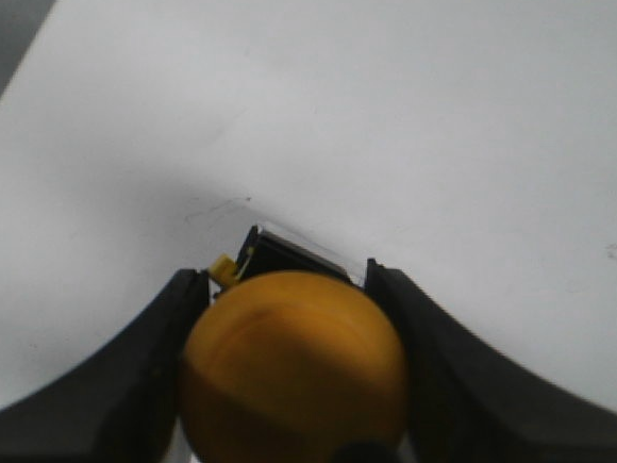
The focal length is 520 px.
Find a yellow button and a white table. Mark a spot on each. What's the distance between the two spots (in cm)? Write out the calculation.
Yellow button: at (294, 370), depth ≈ 8.6 cm
White table: at (369, 101), depth ≈ 19.4 cm
Difference across the image ≈ 6.8 cm
Depth difference = 19.4 - 8.6 = 10.8 cm
Total distance = √(difference across the image² + depth difference²) = √(6.8² + 10.8²) = 12.8 cm
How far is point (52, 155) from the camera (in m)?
0.178
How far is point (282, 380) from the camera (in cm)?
8.5
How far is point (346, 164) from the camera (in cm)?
19.3
